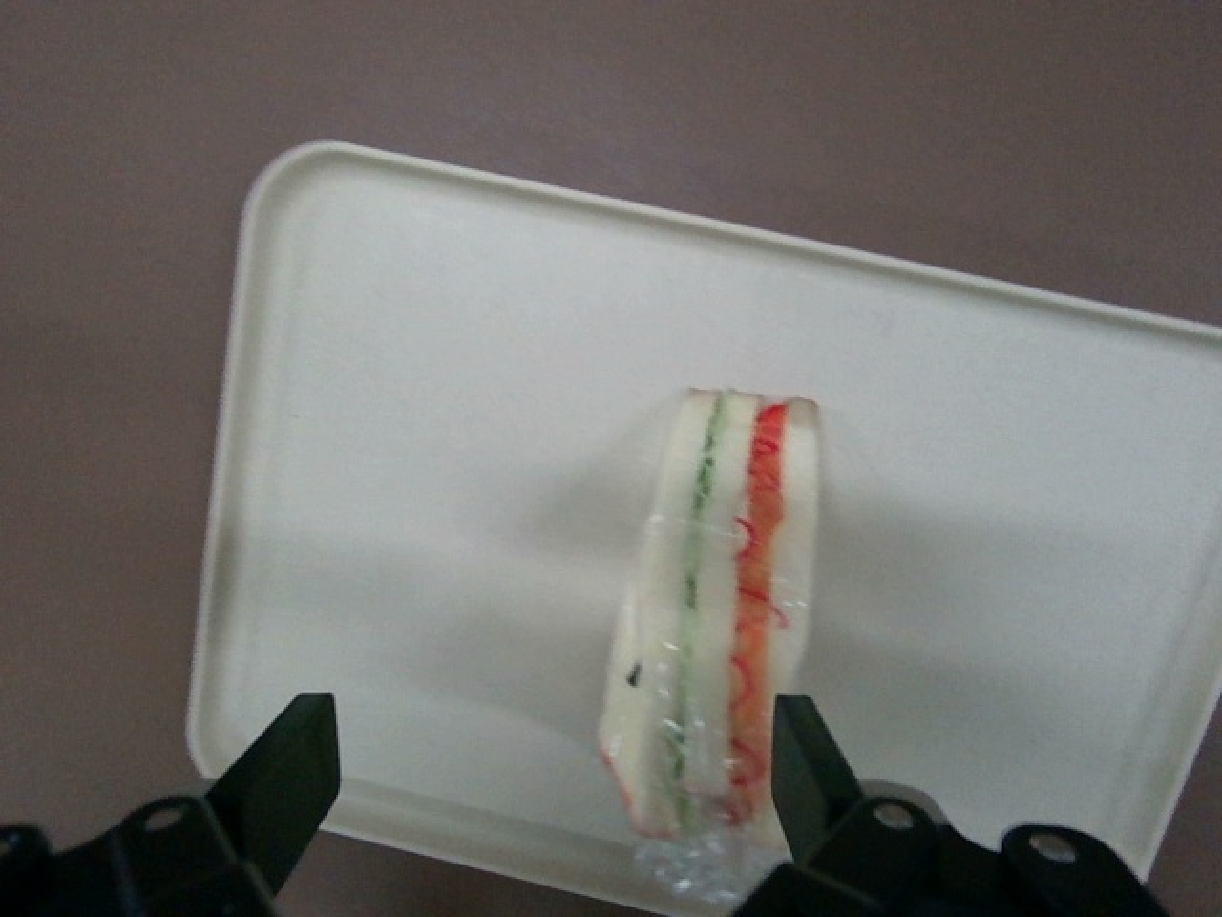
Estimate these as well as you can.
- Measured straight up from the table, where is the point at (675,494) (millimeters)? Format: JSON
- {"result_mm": 62}
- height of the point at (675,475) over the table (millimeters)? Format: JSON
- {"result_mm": 59}
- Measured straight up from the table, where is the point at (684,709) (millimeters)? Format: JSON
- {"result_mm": 76}
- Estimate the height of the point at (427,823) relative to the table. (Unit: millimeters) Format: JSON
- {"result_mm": 0}
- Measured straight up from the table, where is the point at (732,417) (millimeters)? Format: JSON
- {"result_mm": 47}
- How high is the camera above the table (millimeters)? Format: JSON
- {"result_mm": 273}
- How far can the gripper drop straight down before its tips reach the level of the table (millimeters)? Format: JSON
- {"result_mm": 122}
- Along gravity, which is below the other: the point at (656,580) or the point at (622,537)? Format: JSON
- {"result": "point at (622,537)"}
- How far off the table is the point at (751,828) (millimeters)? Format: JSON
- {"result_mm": 78}
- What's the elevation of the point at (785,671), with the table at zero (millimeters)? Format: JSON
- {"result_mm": 72}
